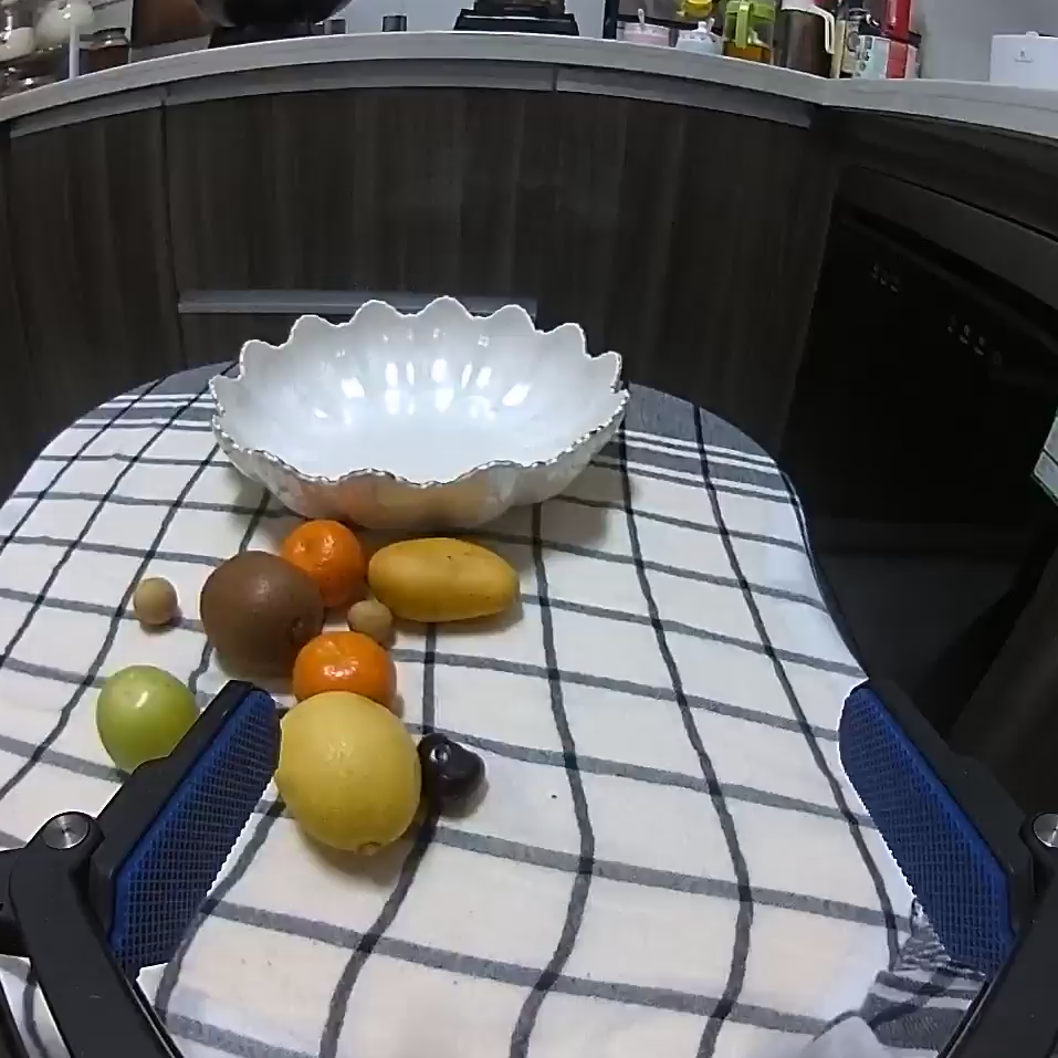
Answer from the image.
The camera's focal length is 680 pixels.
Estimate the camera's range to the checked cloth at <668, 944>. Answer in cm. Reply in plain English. From the viewpoint of this photo, the checked cloth at <668, 944> is 20.4 centimeters away.
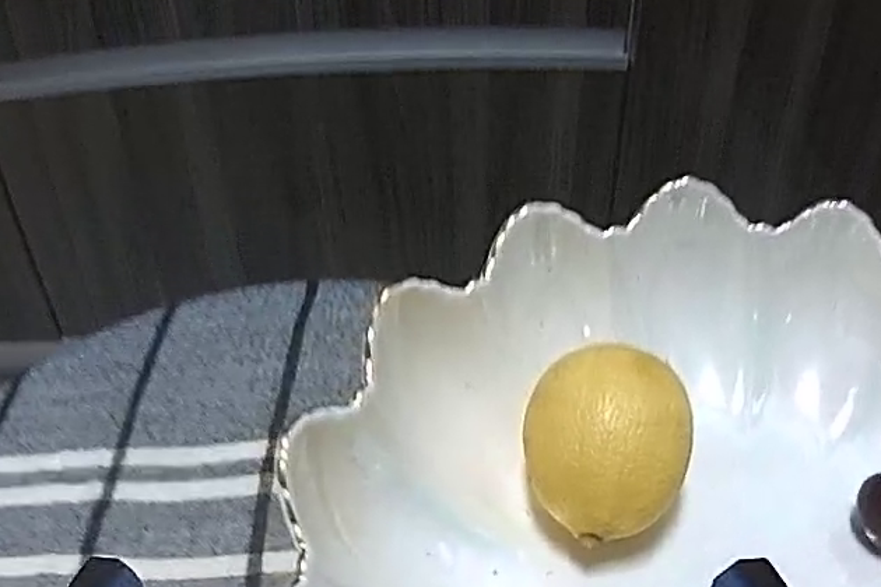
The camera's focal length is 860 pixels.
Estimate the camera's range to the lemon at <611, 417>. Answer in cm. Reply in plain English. From the viewpoint of this photo, the lemon at <611, 417> is 25.0 centimeters away.
